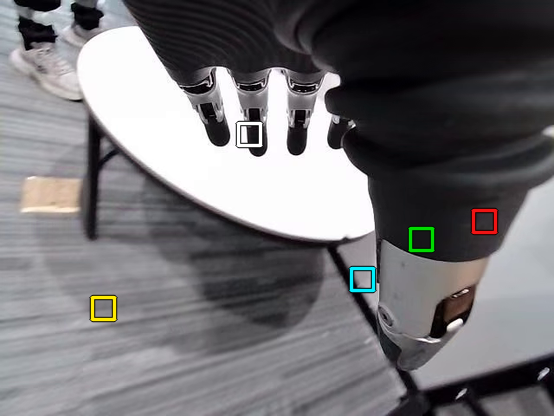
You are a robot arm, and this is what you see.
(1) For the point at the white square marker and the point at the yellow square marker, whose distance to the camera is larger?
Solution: the point at the yellow square marker
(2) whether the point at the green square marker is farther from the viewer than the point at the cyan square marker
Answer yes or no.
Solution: no
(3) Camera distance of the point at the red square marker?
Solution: approximately 6.4 cm
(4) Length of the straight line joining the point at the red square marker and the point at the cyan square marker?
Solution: approximately 99.7 cm
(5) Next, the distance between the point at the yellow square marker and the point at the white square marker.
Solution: approximately 60.6 cm
